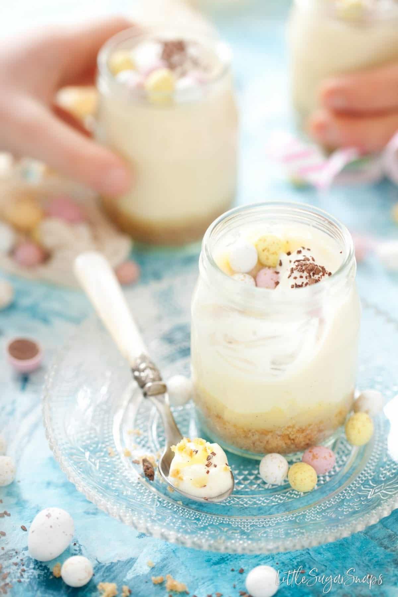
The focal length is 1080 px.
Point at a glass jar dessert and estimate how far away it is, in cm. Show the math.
Location: (275, 328)
Endpoints: (268, 451), (280, 202)
Size in pixels = √((280 − 268)² + (451 − 202)²) = 249 px
True size ≈ 9.3 cm
Distance = focal length × true size / size in pixels = 1080 × 9.3 / 249 = 40.3 cm
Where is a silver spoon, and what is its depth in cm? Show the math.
Location: (133, 351)
Endpoints: (85, 252), (204, 501)
Size in pixels = √((204 − 85)² + (501 − 252)²) = 276 px
True size ≈ 11.5 cm
Distance = focal length × true size / size in pixels = 1080 × 11.5 / 276 = 45.0 cm
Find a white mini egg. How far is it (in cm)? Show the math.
Location: (50, 534)
Endpoints: (35, 559), (63, 510)
Size in pixels = √((63 − 35)² + (559 − 510)²) = 56 px
True size ≈ 2.0 cm
Distance = focal length × true size / size in pixels = 1080 × 2.0 / 56 = 38.6 cm
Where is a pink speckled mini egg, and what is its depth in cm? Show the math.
Location: (65, 209)
Endpoints: (49, 203), (85, 218)
Size in pixels = √((85 − 49)² + (218 − 203)²) = 39 px
True size ≈ 2.0 cm
Distance = focal length × true size / size in pixels = 1080 × 2.0 / 39 = 55.4 cm
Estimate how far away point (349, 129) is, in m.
0.579
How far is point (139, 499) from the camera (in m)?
0.398
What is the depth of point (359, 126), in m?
0.578
